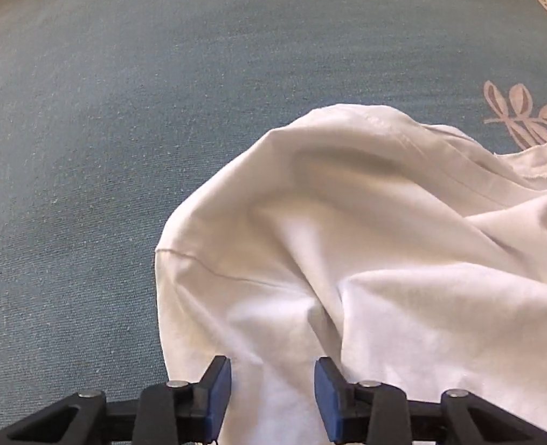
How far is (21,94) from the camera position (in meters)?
0.274

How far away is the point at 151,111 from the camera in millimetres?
258

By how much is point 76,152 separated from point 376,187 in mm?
189

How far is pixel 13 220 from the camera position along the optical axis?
218 millimetres

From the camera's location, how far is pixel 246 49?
0.954 feet

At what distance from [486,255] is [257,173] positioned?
0.121m

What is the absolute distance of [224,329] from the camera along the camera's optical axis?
0.164m

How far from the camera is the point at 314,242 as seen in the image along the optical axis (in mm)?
186

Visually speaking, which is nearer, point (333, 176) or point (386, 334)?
point (386, 334)

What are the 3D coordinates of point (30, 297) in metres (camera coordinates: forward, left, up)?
(0.195, 0.138, -0.039)

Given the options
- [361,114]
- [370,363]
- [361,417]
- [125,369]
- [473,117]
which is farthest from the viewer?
[473,117]

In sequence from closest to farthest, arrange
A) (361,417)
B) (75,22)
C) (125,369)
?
(361,417)
(125,369)
(75,22)

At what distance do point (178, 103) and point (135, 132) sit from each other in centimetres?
3.5

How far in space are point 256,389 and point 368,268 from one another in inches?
2.96

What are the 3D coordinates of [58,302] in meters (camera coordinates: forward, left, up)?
(0.195, 0.118, -0.041)

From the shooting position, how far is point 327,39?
0.301m

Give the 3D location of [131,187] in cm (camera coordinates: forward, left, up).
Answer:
(22.9, 8.4, 2.2)

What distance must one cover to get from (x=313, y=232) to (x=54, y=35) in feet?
1.044

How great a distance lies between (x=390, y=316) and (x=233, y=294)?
69mm

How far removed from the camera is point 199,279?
0.173m

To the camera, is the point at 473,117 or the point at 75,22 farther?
the point at 75,22

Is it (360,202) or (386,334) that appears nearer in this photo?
(386,334)

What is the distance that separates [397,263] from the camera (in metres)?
0.186
